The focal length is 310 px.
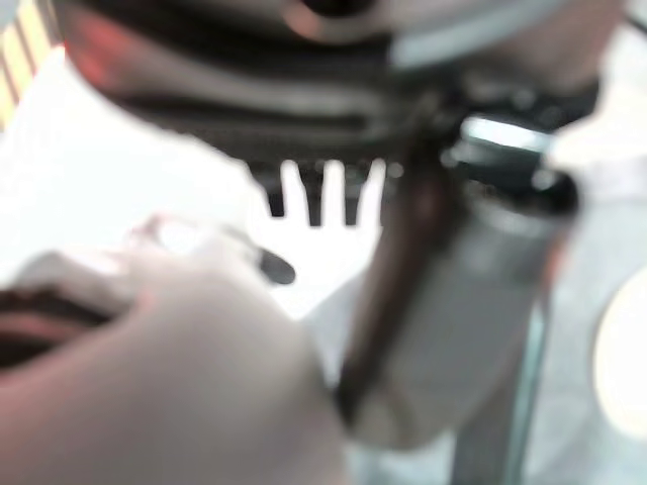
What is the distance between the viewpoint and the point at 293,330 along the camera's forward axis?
0.338ft

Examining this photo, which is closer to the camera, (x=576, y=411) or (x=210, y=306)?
(x=210, y=306)

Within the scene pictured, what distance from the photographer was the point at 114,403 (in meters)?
0.061

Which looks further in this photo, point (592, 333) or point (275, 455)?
point (592, 333)

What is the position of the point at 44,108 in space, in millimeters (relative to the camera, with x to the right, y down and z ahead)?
(-451, -225, 464)

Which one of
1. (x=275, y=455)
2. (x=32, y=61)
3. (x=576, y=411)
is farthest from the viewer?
(x=32, y=61)

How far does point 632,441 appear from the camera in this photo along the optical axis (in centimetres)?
30.0

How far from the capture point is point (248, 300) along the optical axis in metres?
0.094

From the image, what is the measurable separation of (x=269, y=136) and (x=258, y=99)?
12mm

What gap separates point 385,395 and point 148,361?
0.061 m

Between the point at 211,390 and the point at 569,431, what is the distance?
36.3cm

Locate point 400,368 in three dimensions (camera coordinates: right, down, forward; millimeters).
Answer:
(16, 29, 78)

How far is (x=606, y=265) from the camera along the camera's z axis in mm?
311

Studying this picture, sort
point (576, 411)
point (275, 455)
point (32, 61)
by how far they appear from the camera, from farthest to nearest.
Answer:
1. point (32, 61)
2. point (576, 411)
3. point (275, 455)

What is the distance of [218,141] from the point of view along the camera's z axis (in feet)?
0.213

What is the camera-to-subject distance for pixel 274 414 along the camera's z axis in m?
0.080

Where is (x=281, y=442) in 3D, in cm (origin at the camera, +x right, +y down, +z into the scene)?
(-1.5, 4.9, 7.9)

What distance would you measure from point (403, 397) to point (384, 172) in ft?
0.201

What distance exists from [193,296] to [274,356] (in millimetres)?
28

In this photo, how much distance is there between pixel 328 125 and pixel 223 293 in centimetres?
5.8

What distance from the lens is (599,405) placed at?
291mm

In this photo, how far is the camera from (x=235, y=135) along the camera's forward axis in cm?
6.2

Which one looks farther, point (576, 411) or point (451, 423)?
point (576, 411)
